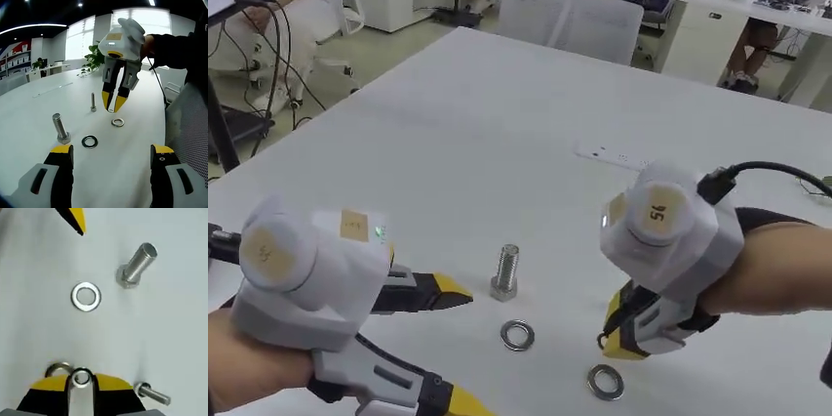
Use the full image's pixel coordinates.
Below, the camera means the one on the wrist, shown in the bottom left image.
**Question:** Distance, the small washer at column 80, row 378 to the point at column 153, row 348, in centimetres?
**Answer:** Approximately 9.9 centimetres.

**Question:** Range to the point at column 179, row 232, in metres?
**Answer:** Approximately 0.252 metres.

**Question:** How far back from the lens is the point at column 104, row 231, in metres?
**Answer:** Approximately 0.207 metres.

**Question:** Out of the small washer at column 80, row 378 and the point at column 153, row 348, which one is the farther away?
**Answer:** The point at column 153, row 348.

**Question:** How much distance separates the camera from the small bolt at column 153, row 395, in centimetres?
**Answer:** Approximately 13.3 centimetres.

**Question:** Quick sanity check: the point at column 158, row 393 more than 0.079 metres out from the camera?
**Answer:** Yes.

